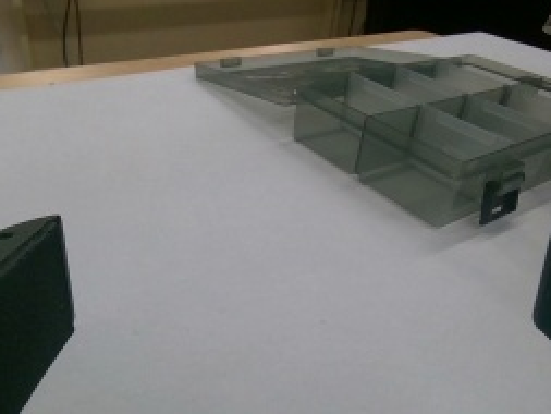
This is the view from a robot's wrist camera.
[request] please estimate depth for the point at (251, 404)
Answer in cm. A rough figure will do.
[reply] About 15 cm.
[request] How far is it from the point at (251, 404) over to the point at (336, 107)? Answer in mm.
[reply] About 187 mm.
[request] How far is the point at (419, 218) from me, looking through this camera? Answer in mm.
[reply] About 260 mm.
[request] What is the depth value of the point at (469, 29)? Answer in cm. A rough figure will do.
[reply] About 136 cm.
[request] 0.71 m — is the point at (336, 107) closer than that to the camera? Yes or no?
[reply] Yes.
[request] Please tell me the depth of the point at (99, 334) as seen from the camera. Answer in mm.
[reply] About 169 mm.
